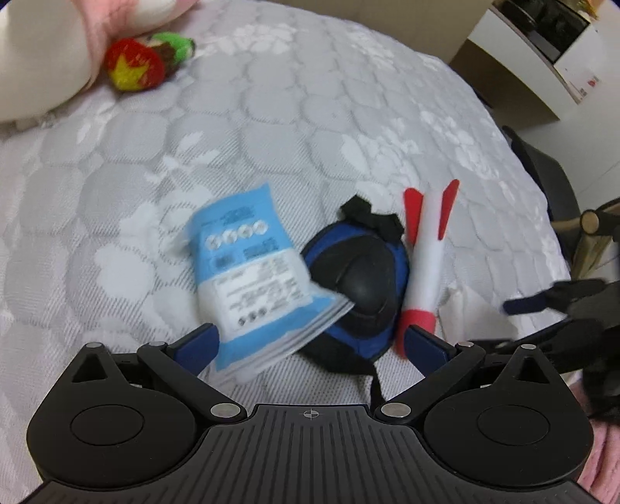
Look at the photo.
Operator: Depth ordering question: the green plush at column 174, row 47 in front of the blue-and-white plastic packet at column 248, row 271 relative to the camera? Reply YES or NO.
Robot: NO
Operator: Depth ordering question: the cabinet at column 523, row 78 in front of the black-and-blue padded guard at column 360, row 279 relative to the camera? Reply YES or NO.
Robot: NO
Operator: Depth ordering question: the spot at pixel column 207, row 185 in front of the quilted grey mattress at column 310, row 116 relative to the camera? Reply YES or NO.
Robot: YES
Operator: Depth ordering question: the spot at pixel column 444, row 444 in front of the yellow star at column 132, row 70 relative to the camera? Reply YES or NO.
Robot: YES
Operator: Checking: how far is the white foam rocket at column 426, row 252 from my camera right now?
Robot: Its depth is about 24.0 centimeters.
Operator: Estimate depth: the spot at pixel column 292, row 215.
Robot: Roughly 24.2 centimeters from the viewpoint.
